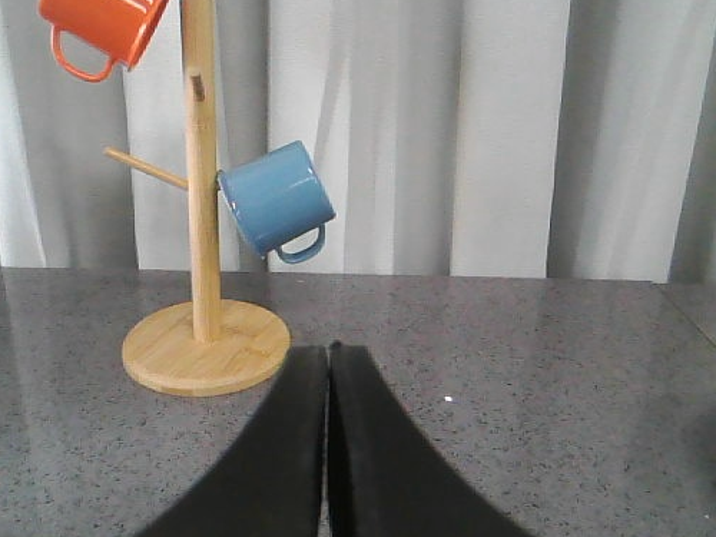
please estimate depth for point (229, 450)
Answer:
The camera is 0.082 m from point (229, 450).
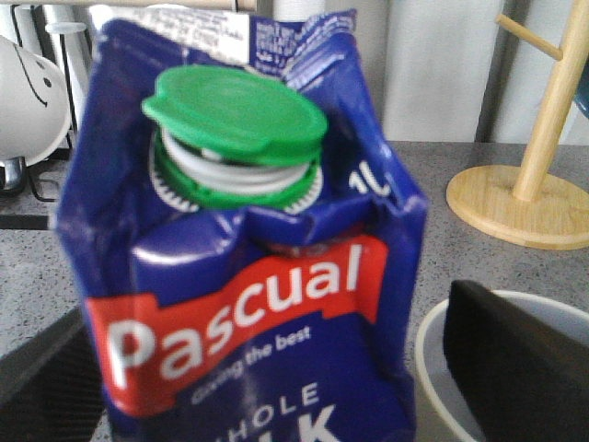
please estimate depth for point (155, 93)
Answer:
The camera is 0.082 m from point (155, 93).
